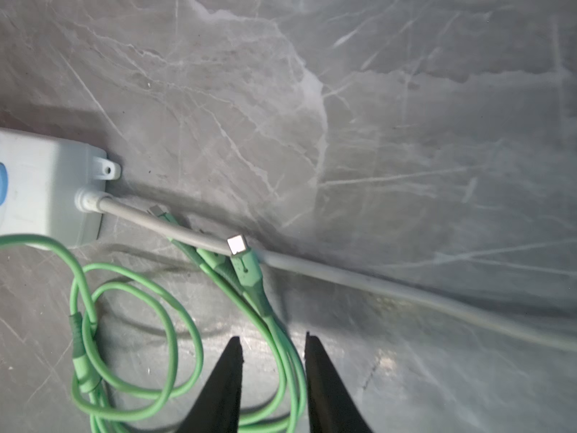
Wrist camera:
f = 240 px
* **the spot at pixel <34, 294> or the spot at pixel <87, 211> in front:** The spot at pixel <87, 211>
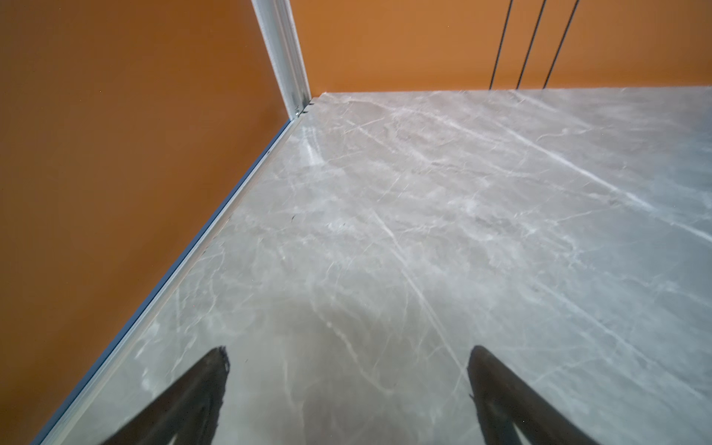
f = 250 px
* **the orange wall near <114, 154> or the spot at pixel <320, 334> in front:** The spot at pixel <320, 334>
